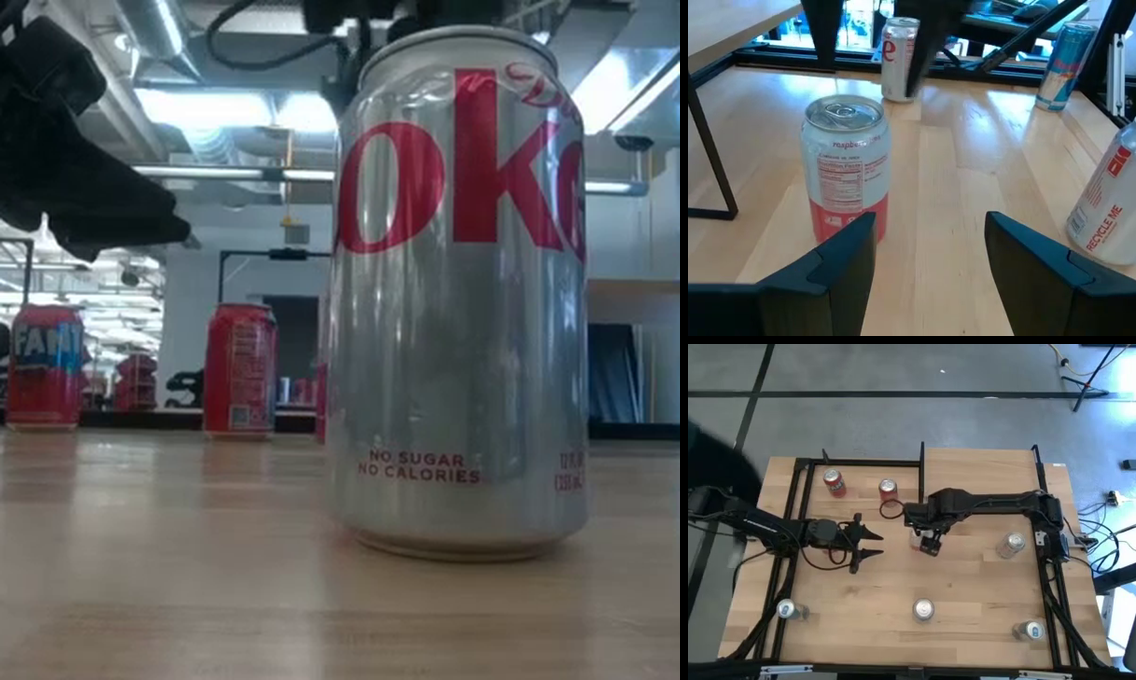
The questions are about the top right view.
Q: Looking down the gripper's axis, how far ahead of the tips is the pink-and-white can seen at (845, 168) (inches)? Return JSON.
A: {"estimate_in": 3.5}
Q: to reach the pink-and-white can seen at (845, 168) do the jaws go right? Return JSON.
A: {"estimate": false}
